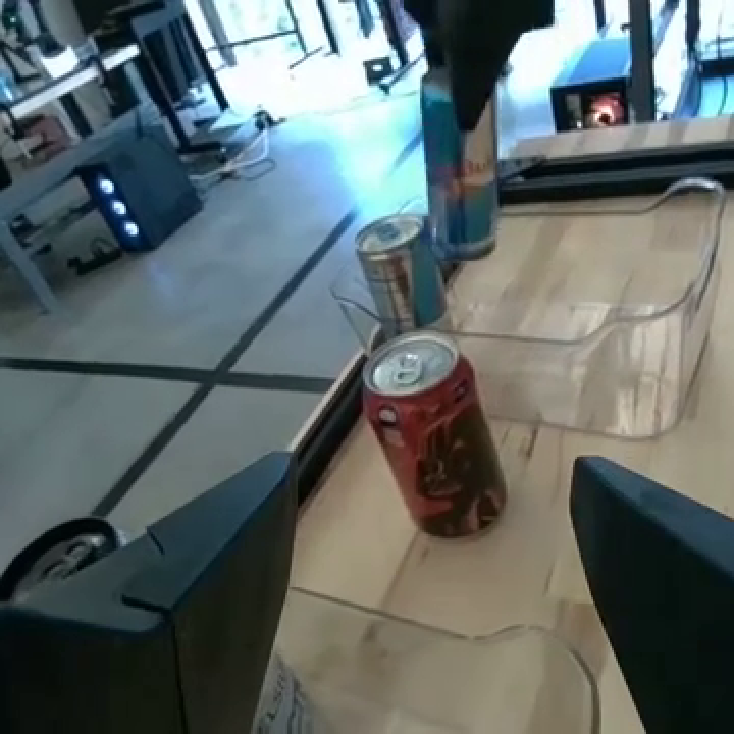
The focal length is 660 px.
<question>Answer down or up: on screen, which way is the silver can @ column 400, row 266 from the red can @ column 423, row 408?
Options: up | down</question>
<answer>up</answer>
<question>For moving the red can @ column 423, row 408 to the silver-and-blue soda can @ column 459, row 151, state the direction in the image: up or down.
Options: down | up</question>
<answer>up</answer>
<question>Is the red can @ column 423, row 408 under 0.09 m across?
Options: No | Yes</question>
<answer>Yes</answer>
